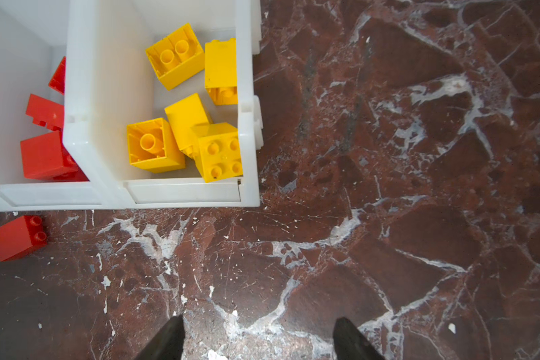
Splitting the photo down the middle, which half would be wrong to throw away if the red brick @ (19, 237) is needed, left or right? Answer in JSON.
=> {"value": "left"}
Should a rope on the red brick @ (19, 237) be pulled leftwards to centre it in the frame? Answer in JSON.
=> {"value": "no"}
